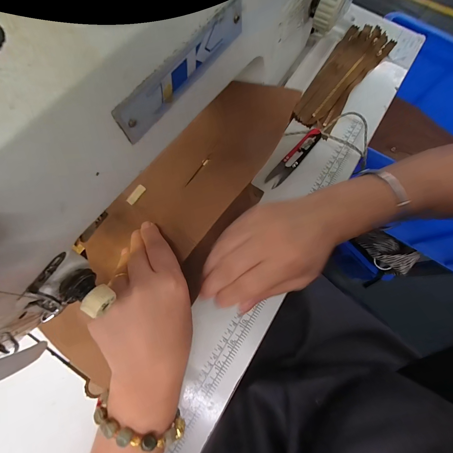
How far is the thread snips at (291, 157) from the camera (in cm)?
32.5
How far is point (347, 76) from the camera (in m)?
0.35
